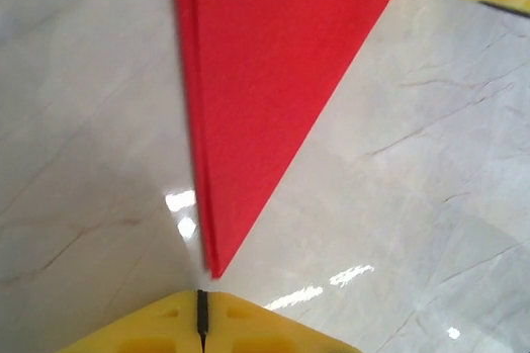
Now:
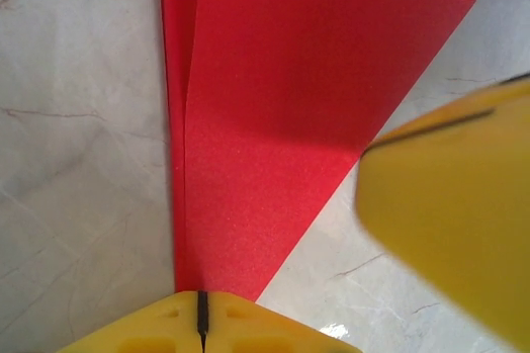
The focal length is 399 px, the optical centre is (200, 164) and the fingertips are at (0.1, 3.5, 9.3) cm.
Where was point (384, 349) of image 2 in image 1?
[415, 238]
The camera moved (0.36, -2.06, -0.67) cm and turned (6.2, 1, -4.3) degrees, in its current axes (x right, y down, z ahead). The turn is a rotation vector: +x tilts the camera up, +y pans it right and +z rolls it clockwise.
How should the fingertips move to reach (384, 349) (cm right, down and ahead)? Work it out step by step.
Same point in image 1: (415, 238)
Lens distortion: small
Without the rotation = (415, 238) rotated by (-6.2, -1, 4.3) degrees = (404, 299)
Shift in y = 299 - 349 = -50 px
Pixels from centre = 299 - 164 = 135 px
Depth = (focal length * move down - pixels from centre * move ahead) / shift = (399 * (-2.06) - 135 * (-0.67)) / (-50) = (-821.94 - (-90.45)) / (-50) = -731.49 / (-50) = 14.6 cm
Right of the camera = (x - centre x) * depth / focal length = (384 - 200) * 14.6 / 399 = 6.7 cm
Down from the camera = (y - centre y) * depth / focal length = (349 - 164) * 14.6 / 399 = 6.8 cm
From the fingertips = (right, down, depth) - fingertips = (6.7, 6.8, 14.6) - (0.1, 3.5, 9.3) = (6.6, 3.3, 5.3) cm
If I closed now, would that point be between the fingertips? no
